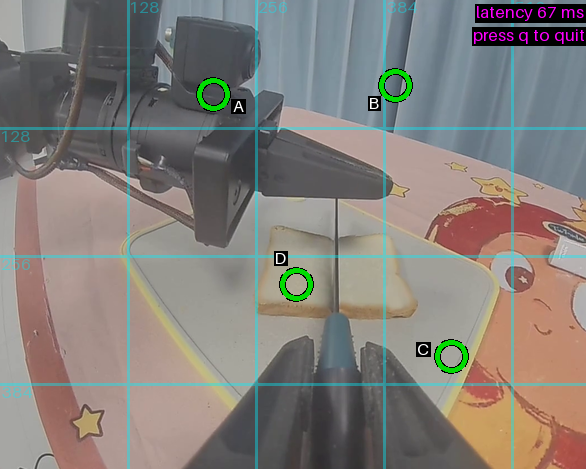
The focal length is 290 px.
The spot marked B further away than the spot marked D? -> yes
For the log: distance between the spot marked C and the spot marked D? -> Around 4.1 inches, point to point.
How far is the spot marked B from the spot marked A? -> My estimate is 40.3 inches.
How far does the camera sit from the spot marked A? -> I'd estimate 5.1 inches.
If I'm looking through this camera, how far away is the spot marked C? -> About 5.9 inches.
